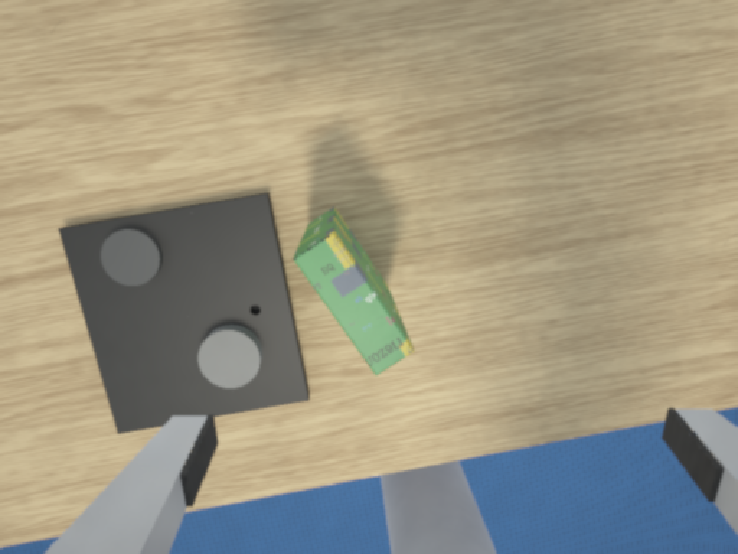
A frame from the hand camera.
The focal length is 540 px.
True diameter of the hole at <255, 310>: 0.7 centimeters
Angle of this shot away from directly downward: 13°
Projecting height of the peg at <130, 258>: 0.6 centimeters
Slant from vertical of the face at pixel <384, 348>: 90°
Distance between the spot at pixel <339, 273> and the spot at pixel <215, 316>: 14.2 centimeters
